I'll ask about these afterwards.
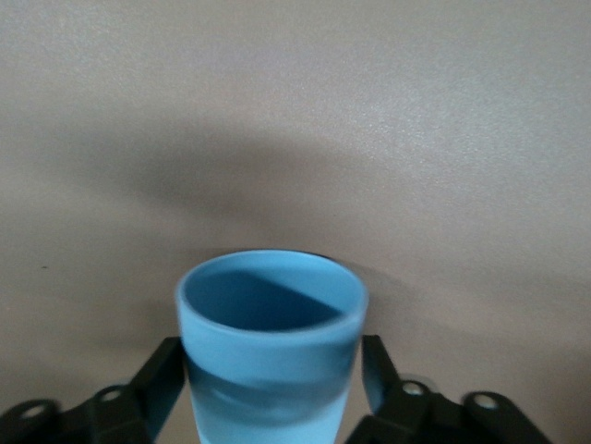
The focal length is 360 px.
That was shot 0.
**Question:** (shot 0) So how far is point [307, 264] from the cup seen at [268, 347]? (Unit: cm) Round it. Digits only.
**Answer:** 7

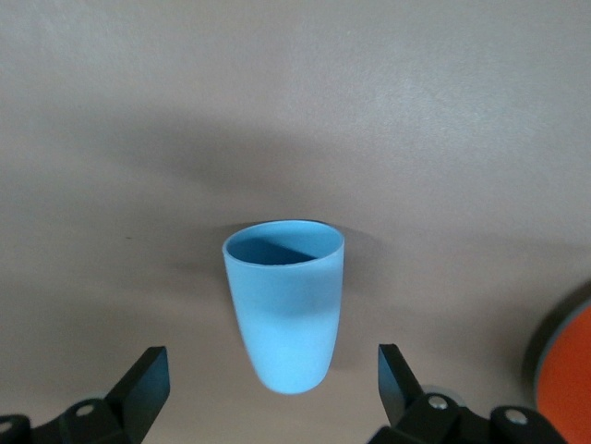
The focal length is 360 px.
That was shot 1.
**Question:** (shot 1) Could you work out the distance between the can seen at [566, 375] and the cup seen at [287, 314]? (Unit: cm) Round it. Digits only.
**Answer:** 20

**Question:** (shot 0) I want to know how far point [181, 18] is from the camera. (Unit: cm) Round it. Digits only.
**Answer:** 17

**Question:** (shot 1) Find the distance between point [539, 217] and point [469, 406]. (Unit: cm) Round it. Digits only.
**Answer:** 16

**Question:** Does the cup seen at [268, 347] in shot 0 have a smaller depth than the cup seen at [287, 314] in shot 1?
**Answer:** Yes.

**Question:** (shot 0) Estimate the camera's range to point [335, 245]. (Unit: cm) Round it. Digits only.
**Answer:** 18

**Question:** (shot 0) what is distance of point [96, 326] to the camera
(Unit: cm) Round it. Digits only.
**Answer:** 20

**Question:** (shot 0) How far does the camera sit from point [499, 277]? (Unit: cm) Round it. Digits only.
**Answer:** 18

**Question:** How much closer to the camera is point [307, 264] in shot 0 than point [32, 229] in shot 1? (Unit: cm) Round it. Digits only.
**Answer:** 10

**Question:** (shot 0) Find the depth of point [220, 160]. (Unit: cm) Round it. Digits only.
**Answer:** 18

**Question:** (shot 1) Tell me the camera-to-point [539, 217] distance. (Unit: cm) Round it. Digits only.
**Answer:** 25

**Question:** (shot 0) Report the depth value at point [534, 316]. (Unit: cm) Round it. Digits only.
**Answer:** 19

